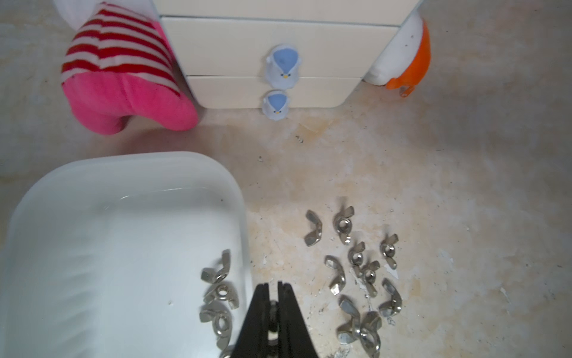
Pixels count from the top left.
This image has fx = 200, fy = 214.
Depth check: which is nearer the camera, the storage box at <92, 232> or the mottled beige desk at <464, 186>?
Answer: The storage box.
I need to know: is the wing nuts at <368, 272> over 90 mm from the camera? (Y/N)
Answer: Y.
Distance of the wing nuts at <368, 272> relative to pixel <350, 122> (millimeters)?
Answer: 168 mm.
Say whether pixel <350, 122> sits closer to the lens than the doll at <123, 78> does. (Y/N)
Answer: N.
